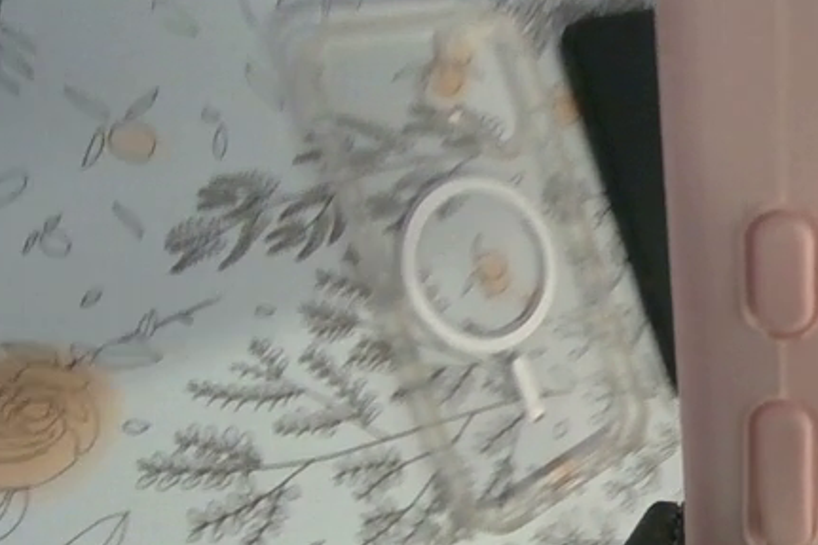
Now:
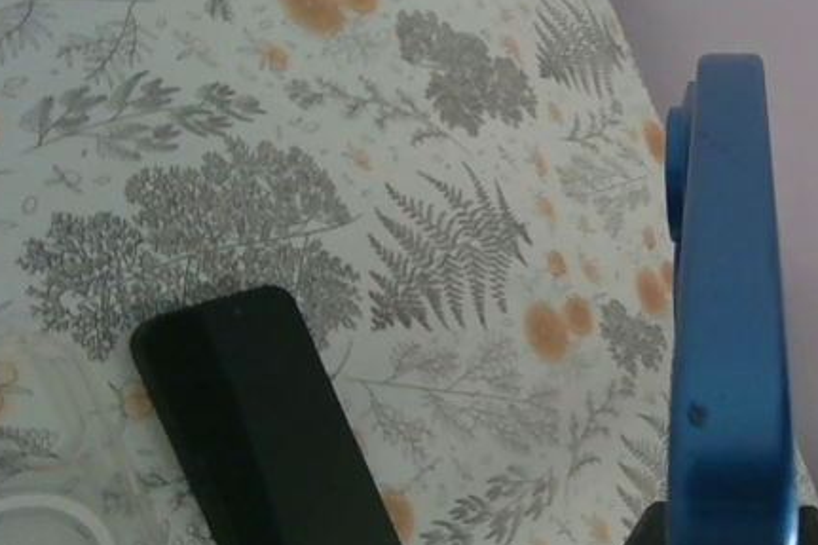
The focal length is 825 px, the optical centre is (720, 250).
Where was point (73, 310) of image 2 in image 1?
out of view
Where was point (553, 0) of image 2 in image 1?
out of view
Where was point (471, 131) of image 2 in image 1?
out of view
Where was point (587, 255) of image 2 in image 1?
out of view
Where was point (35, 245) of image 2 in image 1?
out of view
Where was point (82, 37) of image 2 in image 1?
out of view
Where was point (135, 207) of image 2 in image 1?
out of view
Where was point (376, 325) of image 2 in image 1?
hidden
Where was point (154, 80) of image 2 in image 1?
out of view
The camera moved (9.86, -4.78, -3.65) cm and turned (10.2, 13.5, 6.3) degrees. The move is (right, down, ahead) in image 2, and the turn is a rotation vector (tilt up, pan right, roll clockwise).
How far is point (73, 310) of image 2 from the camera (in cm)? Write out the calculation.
Match in image 1: out of view, so can't triangulate
Depth by eye ~ 30.3 cm
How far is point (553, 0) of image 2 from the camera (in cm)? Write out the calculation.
Match in image 1: out of view, so can't triangulate
Depth by eye ~ 70.3 cm
